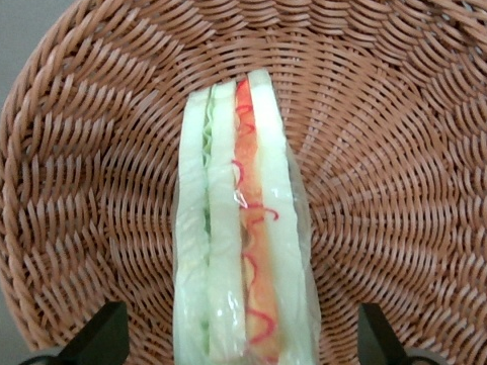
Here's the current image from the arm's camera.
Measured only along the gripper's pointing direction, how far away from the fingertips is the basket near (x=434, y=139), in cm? 7.8
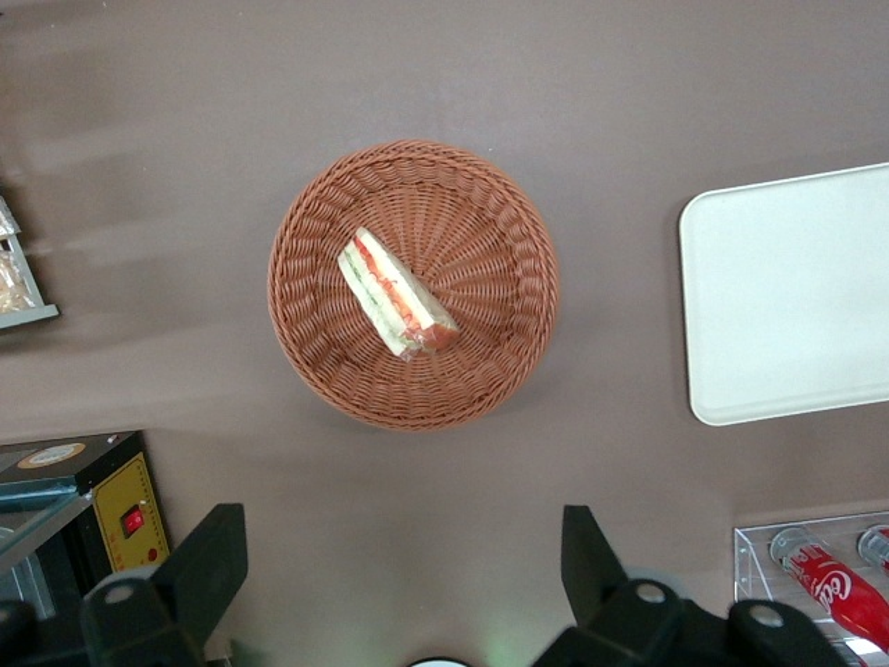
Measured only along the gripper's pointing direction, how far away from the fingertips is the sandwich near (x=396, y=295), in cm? 34.4
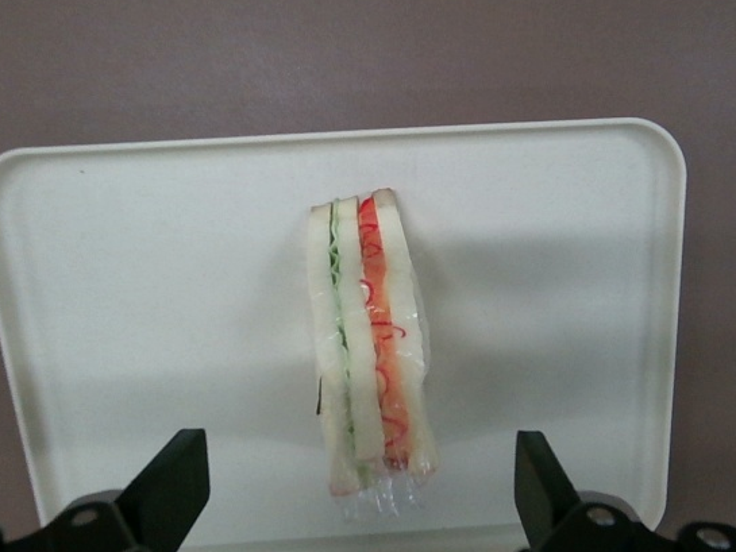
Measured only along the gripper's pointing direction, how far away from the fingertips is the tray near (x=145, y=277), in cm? 13.6
